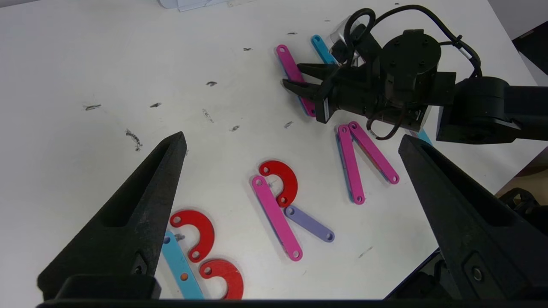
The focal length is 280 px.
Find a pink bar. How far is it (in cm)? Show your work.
Position in the image: (259, 184)
Edge pixels: (255, 176), (298, 260)
Size in the image = √((298 − 255)² + (260 − 176)²) = 94 px
Physical size ≈ 13.1 cm
Depth = focal length × physical size ÷ size in the image = 280 × 13.1 ÷ 94 = 39.0 cm
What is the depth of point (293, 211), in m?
0.403
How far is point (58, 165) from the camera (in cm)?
33.1
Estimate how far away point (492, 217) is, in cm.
8.2
